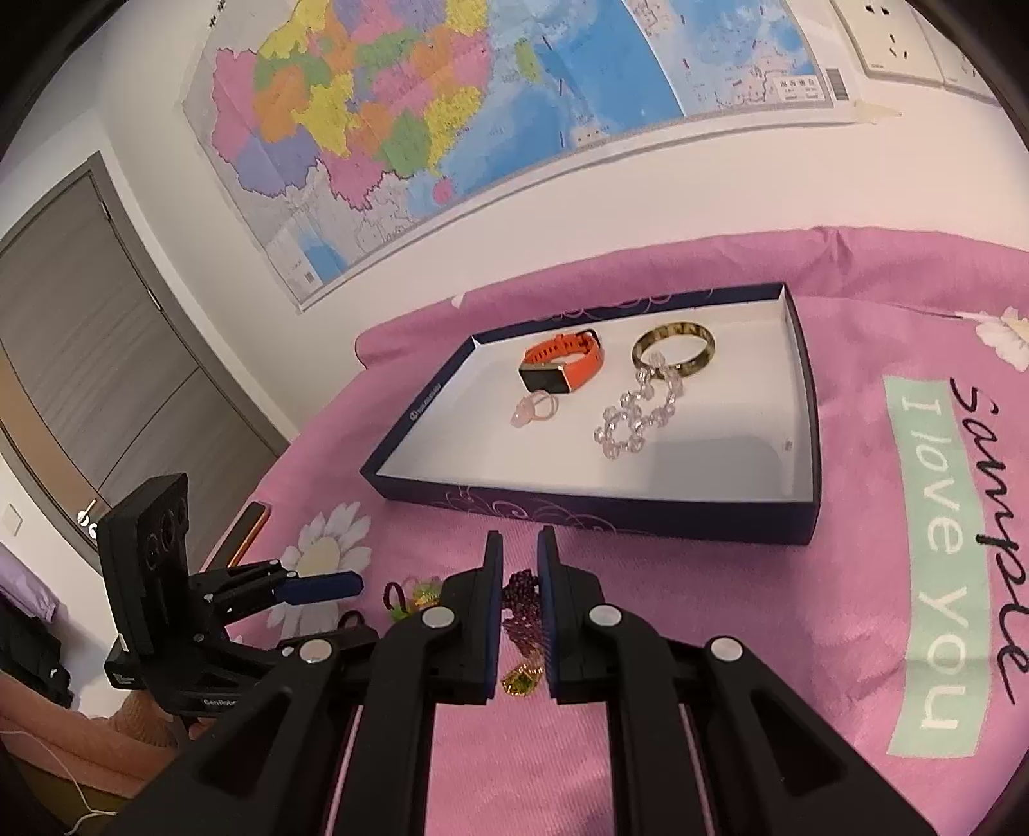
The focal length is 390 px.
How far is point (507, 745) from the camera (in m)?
0.13
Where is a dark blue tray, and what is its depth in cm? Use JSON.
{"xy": [598, 511], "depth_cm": 17.9}
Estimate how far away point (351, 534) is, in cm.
29.5
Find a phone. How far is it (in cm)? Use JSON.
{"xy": [247, 523], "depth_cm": 40.3}
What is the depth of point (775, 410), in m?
0.19
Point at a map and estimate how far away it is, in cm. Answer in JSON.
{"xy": [488, 115], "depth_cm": 28.8}
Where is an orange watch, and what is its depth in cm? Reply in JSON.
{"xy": [562, 367], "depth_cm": 27.5}
